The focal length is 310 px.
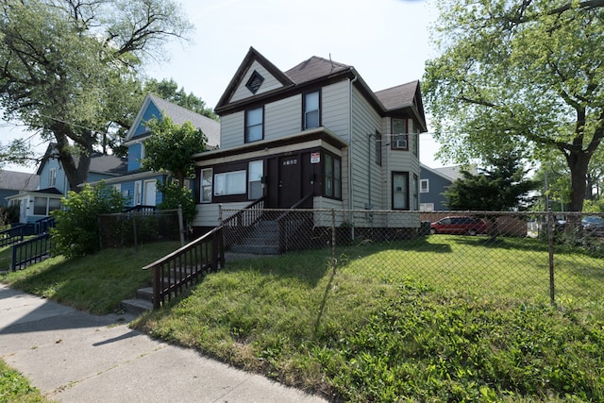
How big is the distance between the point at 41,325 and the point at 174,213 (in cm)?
645

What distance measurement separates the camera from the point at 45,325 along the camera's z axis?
5.41m

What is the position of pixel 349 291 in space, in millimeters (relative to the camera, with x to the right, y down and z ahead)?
(740, 1391, 4754)

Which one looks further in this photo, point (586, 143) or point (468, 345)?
point (586, 143)

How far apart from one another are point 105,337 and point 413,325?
14.9 feet

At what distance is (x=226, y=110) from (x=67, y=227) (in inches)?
304

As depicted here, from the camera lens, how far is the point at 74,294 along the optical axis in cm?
700

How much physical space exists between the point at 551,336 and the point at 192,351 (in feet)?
14.0

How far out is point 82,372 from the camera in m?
3.60

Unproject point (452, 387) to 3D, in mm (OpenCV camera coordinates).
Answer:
(1395, 1723, 2840)

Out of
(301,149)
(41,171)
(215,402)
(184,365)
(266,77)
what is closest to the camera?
(215,402)

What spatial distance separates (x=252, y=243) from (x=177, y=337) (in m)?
4.43

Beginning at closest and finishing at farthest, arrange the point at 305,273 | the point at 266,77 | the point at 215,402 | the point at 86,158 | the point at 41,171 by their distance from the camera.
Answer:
the point at 215,402
the point at 305,273
the point at 266,77
the point at 86,158
the point at 41,171

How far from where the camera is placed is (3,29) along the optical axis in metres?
15.2

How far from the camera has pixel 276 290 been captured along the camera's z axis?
514 cm

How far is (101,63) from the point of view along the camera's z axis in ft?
59.4

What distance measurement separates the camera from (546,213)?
386 cm

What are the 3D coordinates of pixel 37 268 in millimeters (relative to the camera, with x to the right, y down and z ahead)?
(-8634, 2185, 9992)

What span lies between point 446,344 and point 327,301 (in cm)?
169

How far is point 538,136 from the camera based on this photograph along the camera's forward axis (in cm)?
1420

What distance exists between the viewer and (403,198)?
14.4 meters

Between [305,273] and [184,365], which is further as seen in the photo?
[305,273]

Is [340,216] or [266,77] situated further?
[266,77]
